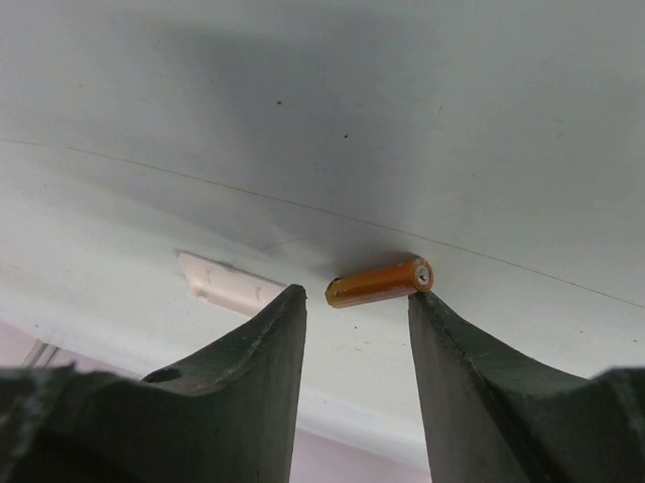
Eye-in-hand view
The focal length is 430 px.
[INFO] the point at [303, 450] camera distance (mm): 755
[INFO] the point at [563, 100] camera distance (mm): 68
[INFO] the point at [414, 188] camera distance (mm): 101
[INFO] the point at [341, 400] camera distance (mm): 359
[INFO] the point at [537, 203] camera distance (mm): 91
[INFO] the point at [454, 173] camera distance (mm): 92
